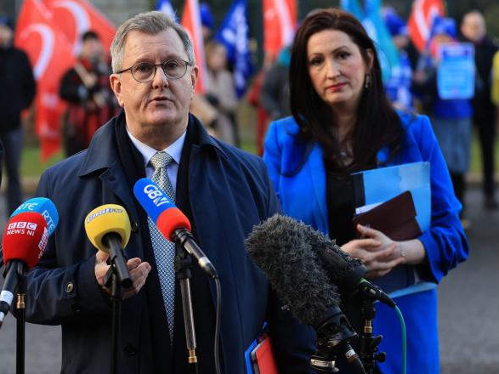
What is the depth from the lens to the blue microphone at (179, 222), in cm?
535.5
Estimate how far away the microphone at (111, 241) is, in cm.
537.3
